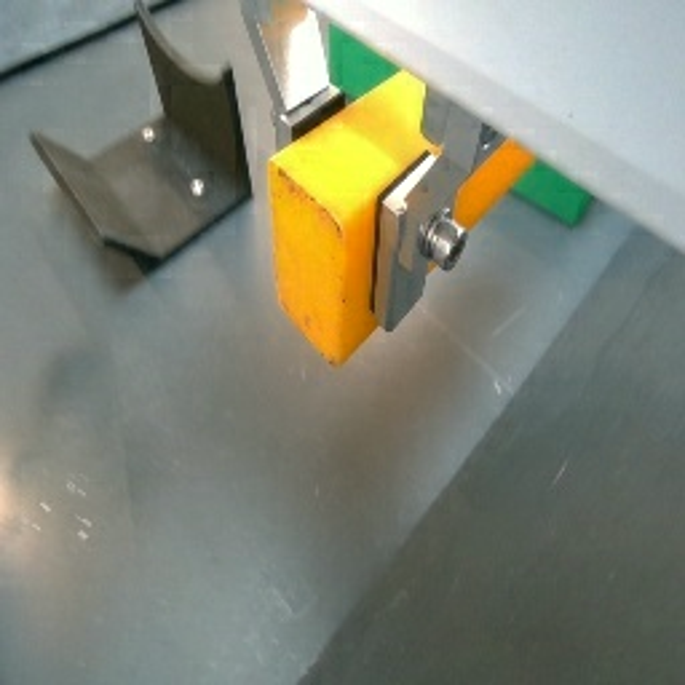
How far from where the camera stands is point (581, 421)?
0.558ft

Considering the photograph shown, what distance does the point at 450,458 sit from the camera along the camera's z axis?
0.692 ft

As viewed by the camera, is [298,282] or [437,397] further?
[437,397]

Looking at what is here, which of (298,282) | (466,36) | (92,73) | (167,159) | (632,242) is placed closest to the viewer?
(466,36)

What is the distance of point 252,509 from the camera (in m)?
0.202

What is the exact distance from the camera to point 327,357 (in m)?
0.139

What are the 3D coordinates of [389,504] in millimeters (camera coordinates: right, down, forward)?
(26, 59, 201)

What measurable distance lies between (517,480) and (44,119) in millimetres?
440

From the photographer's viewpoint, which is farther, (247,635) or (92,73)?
(92,73)

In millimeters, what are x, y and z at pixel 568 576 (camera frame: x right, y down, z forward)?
(70, 52, 123)

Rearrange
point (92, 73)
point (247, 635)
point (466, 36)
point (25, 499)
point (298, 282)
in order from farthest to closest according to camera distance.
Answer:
point (92, 73), point (25, 499), point (247, 635), point (298, 282), point (466, 36)

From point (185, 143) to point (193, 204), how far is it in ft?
0.202

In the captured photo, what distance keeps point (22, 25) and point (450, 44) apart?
0.514 m

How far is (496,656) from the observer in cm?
11.9

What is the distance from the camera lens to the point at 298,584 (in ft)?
0.608

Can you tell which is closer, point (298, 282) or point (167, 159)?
point (298, 282)

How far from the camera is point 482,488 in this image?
0.178m

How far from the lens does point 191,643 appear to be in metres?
0.176

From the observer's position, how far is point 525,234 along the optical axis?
285 mm

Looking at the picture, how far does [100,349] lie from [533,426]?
0.242 metres

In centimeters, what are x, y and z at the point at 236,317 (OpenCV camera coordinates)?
(-6.1, -1.2, 25.9)

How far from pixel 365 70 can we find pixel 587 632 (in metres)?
0.334

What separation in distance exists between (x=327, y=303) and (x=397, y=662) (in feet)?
0.306
